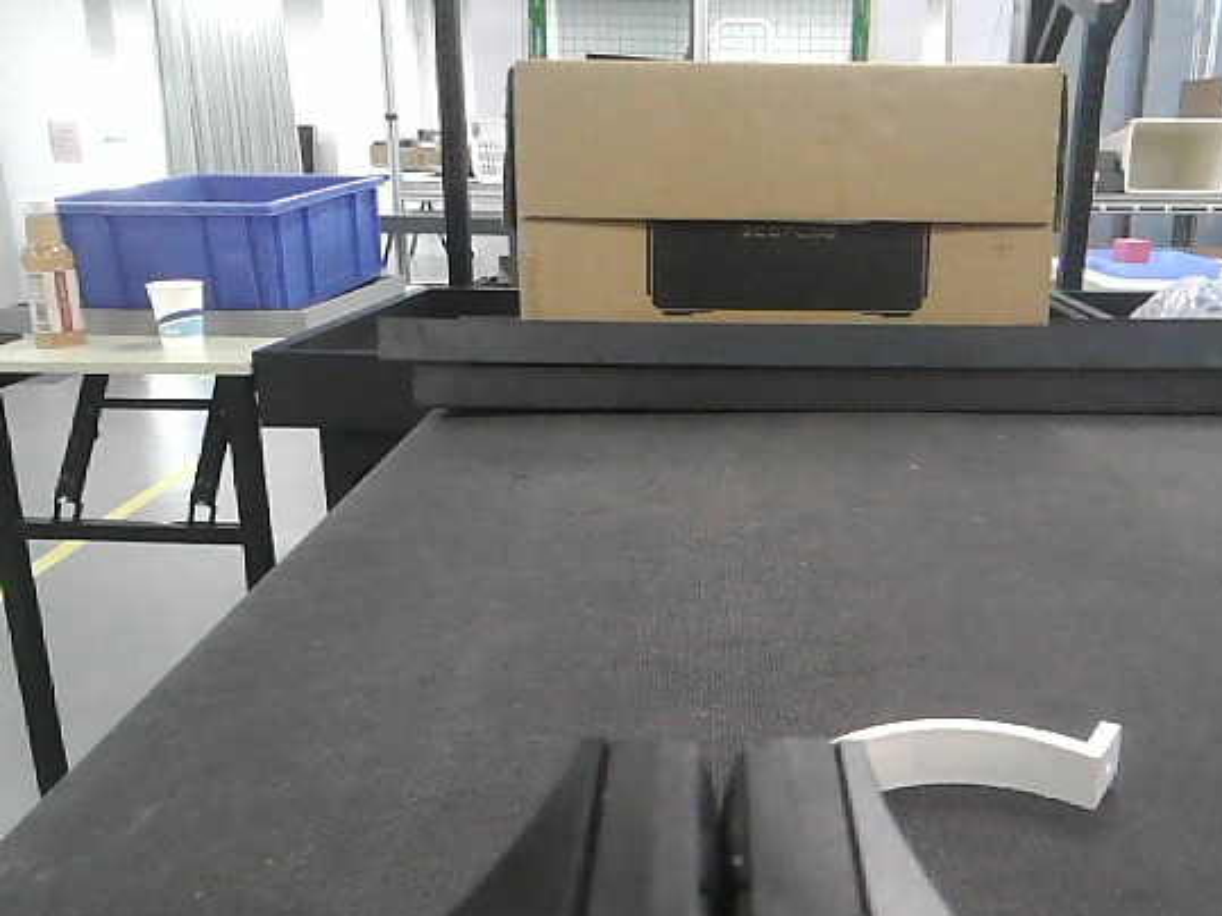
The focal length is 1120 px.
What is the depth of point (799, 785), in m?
0.10
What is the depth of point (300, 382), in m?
1.33
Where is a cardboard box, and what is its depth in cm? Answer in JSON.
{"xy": [683, 191], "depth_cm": 93.8}
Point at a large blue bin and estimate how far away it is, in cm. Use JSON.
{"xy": [275, 239], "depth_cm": 147.6}
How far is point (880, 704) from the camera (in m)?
0.49
